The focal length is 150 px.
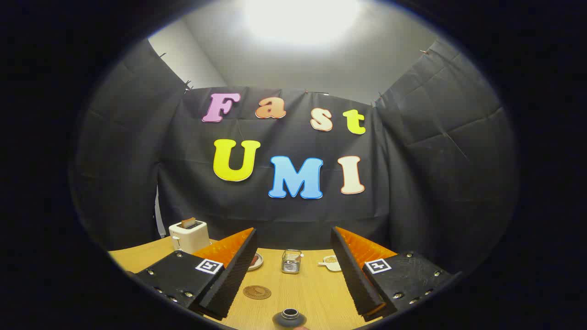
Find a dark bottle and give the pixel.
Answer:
(289, 318)

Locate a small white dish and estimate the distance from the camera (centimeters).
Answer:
(331, 265), 50.9 centimeters

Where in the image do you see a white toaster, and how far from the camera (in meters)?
(189, 235), 0.466 meters

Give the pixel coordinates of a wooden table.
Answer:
(312, 293)

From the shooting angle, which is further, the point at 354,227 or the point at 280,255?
the point at 354,227

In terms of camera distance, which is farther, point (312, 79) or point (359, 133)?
point (312, 79)

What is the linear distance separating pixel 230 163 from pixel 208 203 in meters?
0.342

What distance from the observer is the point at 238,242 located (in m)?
0.110

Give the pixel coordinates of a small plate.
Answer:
[254,261]

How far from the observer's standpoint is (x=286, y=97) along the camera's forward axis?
1056mm

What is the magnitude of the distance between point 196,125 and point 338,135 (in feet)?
3.659

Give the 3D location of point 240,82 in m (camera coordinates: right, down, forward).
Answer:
(-1.102, -1.978, 2.296)

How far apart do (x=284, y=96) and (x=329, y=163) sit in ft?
2.360

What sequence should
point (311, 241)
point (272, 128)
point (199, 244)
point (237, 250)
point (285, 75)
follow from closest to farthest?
point (237, 250), point (199, 244), point (311, 241), point (272, 128), point (285, 75)

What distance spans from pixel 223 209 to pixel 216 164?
1.134ft

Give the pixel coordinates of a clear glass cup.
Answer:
[291, 261]

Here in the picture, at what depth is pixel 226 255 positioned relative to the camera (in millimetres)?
86

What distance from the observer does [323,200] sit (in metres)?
0.865

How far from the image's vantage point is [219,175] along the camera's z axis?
88.9 cm

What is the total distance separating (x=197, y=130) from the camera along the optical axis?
3.138 ft

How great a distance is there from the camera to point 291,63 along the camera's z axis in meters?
1.785

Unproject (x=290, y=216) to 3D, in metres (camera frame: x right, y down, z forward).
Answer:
(-0.038, 0.306, 0.843)

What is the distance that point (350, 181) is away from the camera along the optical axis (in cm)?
89.0
